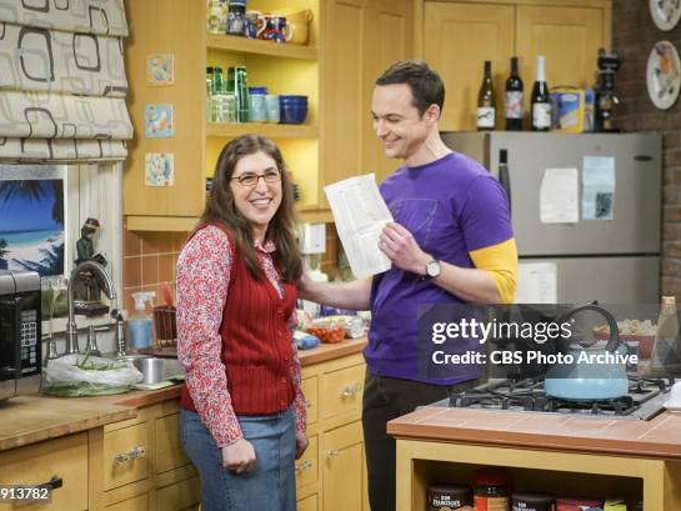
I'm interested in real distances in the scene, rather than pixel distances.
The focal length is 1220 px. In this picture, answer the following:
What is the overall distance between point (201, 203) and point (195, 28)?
59 cm

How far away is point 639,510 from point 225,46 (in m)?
2.26

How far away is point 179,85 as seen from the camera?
163 inches

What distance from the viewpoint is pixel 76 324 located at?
4.02m

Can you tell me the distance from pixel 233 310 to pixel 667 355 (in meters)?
1.09

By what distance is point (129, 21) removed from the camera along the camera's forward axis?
13.8 feet

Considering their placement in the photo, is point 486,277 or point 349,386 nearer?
point 486,277

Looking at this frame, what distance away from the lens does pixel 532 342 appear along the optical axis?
2.79 meters

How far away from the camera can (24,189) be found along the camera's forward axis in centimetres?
394

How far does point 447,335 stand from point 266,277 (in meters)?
0.50

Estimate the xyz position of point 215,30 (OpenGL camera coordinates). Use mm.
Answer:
(-431, 775, -4210)

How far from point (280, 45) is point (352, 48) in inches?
19.5

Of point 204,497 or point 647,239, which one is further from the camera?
point 647,239

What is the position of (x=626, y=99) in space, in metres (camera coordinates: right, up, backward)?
(1.31, 0.72, -5.60)

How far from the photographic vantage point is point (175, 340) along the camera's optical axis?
13.4 ft

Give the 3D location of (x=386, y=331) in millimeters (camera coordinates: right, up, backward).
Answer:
(121, -200, -3197)

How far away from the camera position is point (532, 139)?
206 inches

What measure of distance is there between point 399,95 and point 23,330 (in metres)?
1.17

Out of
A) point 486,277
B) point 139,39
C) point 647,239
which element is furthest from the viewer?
point 647,239

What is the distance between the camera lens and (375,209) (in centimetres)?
316

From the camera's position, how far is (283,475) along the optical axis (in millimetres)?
3282

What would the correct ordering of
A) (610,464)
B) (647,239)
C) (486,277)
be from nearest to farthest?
(610,464), (486,277), (647,239)
